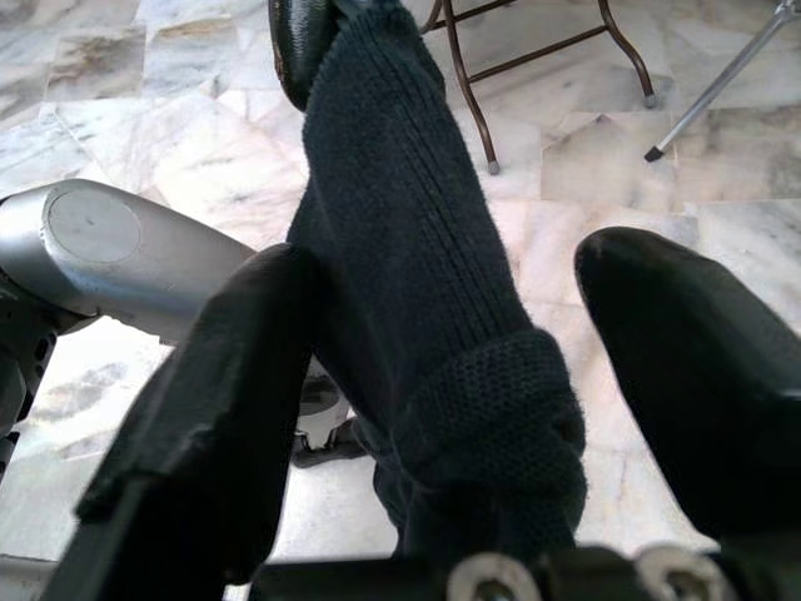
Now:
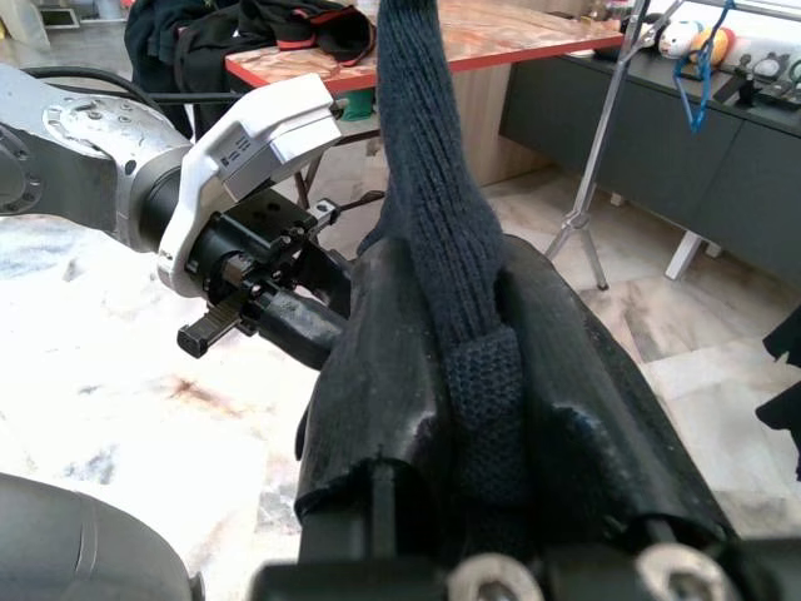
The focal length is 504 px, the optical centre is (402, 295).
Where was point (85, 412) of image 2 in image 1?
[225, 213]
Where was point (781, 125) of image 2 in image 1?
out of view
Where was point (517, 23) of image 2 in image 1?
out of view
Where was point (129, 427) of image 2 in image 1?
[263, 227]
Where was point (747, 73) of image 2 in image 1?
out of view
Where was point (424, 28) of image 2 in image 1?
moved
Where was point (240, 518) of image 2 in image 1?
hidden
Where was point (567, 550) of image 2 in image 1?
on the gripper
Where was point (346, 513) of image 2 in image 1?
on the gripper
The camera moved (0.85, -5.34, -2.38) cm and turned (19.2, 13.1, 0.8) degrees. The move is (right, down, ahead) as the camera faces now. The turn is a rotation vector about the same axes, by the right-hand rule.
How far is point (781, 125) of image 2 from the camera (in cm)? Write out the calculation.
Match in image 1: out of view, so can't triangulate
Depth by eye ≈ 102.3 cm
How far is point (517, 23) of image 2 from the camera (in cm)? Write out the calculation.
Match in image 1: out of view, so can't triangulate
Depth by eye ≈ 101.1 cm
